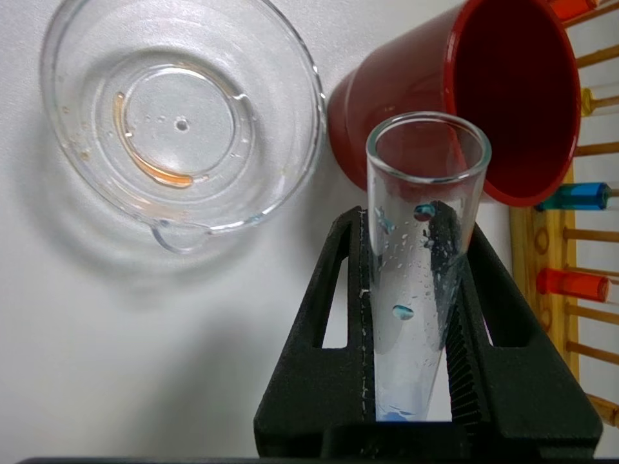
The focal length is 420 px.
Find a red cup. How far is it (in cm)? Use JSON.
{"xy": [480, 66], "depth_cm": 18.9}
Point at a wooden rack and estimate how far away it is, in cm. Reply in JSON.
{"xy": [546, 234], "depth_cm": 30.0}
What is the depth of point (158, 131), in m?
0.166
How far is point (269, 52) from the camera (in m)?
0.190
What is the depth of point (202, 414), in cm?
18.1
